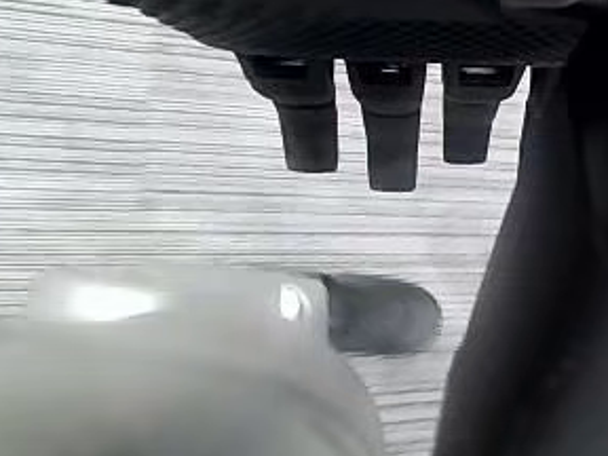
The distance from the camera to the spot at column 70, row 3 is 60 centimeters.
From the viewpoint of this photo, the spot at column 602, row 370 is 6 centimeters away.
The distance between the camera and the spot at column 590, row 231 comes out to 6 centimeters.
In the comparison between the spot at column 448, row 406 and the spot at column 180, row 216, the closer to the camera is the spot at column 448, row 406.
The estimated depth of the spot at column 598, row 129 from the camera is 6 centimeters.
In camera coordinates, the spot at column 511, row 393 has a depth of 7 centimeters.
